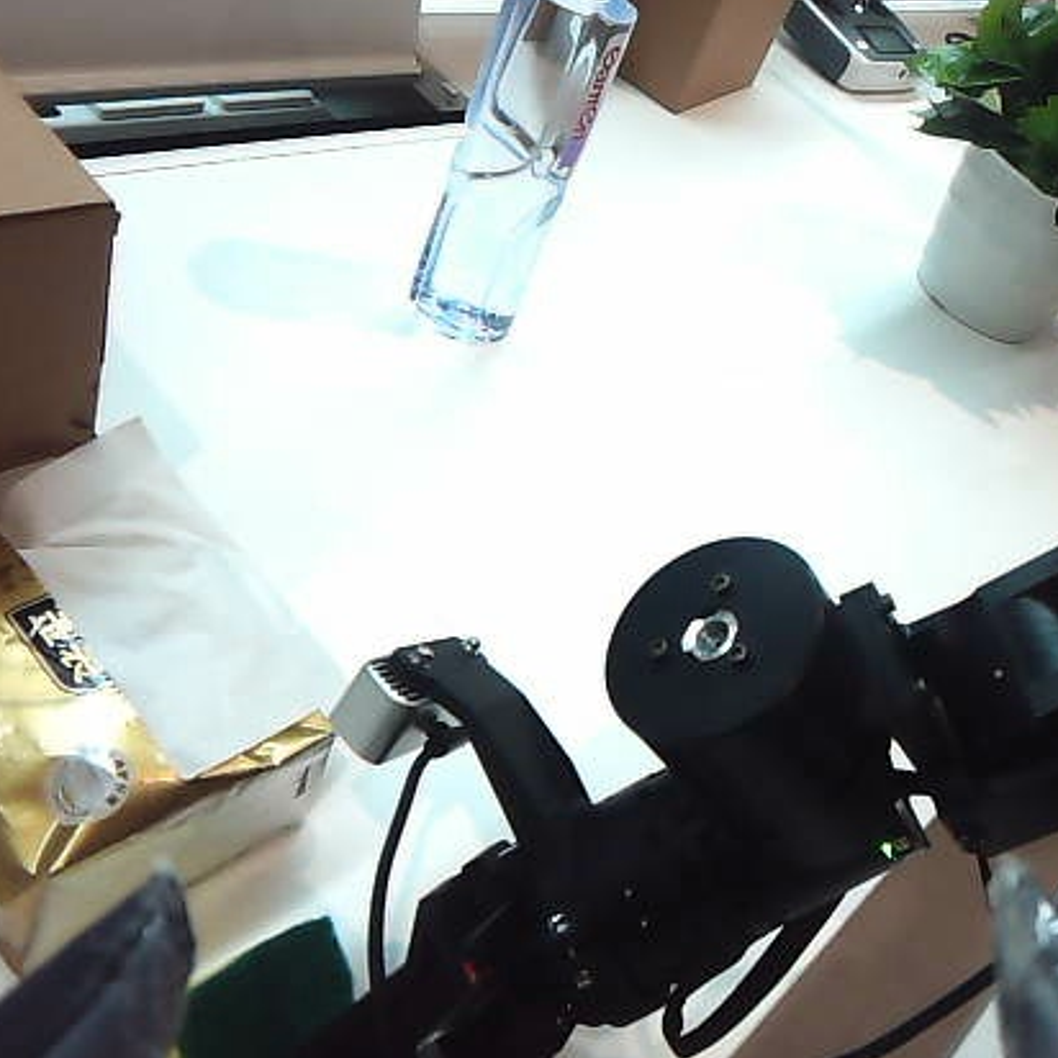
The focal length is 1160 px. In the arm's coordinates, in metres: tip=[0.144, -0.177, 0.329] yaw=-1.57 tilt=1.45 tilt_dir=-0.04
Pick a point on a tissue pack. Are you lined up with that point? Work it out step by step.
Tissue pack: at (39, 710)
Spot straight below the gripper: below the picture
Error right in the picture ≈ -0.118 m
Error up in the picture ≈ 0.181 m
Picture right, in the arm's axes = (cos(yaw), sin(yaw)) = (cos(-1.57), sin(-1.57)) = (0.001, -1.000)
Picture up, in the arm's axes = (-sin(yaw), cos(yaw)) = (1.000, 0.001)
Move = error right × picture right + error up × picture up = -0.118 × (0.001, -1.000) + 0.181 × (1.000, 0.001) = (0.181, 0.118) m
Target = tip + move = (0.144, -0.177) + (0.181, 0.118) = (0.325, -0.059) m
Length of the move = √(0.181² + 0.118²) = 0.216 m
Lined up (within 0.02 m)? 0.216 ≥ 0.02, so no
